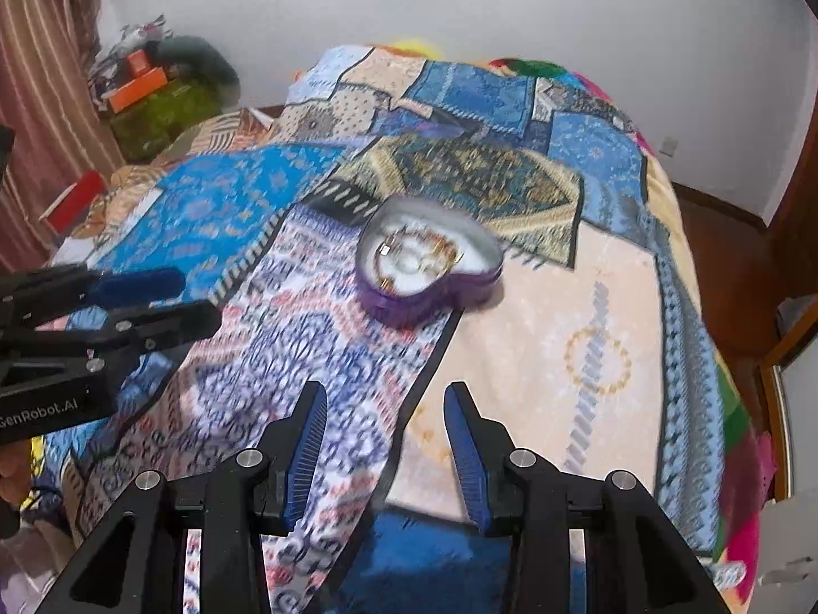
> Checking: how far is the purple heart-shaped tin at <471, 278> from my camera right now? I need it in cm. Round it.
roughly 21 centimetres
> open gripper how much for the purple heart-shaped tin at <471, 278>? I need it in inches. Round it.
roughly 4 inches
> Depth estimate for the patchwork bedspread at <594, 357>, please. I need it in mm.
roughly 205 millimetres
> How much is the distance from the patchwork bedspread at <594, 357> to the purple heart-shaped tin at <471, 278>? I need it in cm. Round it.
roughly 10 centimetres
